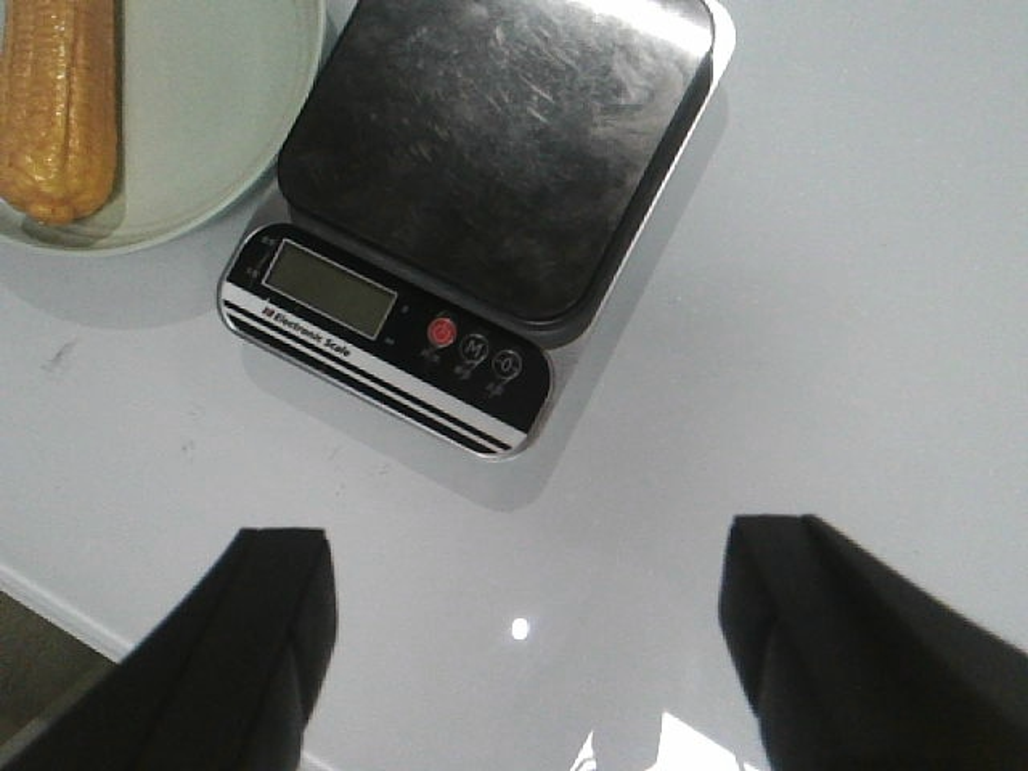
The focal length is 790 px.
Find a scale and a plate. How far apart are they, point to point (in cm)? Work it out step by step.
Scale: pixel (479, 153), depth ~ 30.7 cm
Plate: pixel (219, 73), depth ~ 36.1 cm
Gap in the image plane ~ 13.0 cm
Depth gap = 36.1 - 30.7 = 5.4 cm
Straight-line distance = sqrt(gap in the image plane**2 + depth gap**2) = sqrt(13.0**2 + 5.4**2) = 14.1 cm
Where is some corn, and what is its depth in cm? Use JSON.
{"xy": [58, 60], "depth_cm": 33.2}
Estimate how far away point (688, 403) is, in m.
0.321
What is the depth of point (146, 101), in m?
0.363
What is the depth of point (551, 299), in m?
0.296
